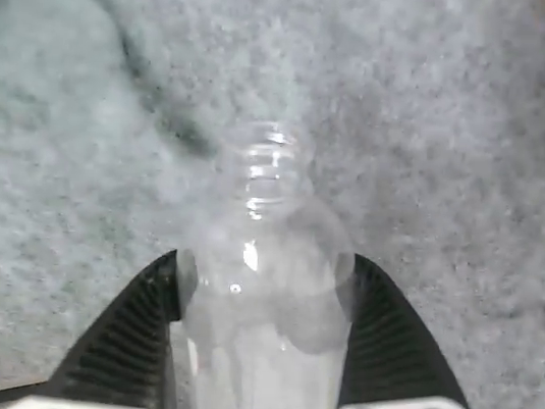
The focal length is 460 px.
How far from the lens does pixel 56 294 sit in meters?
0.162

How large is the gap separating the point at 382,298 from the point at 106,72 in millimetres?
95

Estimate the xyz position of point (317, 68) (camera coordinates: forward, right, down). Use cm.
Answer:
(12.5, 1.2, -3.7)

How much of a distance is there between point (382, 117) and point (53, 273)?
0.119 meters

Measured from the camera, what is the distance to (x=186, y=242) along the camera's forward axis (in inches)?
5.72

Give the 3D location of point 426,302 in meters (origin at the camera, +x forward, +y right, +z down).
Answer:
(0.160, 0.054, 0.034)

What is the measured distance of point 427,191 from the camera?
0.461 feet

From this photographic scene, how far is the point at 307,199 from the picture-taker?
135 mm

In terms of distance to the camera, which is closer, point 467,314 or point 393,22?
point 393,22

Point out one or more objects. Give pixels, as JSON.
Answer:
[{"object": "clear bottle", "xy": [267, 295]}]

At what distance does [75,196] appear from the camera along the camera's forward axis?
0.473ft

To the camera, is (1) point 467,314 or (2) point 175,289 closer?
(2) point 175,289

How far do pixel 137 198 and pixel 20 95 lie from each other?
4.3 cm

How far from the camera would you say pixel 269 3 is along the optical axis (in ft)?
0.386

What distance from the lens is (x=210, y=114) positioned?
0.131 meters

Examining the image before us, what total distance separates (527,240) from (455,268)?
0.024 m

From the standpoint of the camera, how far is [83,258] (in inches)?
6.09

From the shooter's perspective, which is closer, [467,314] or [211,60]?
[211,60]
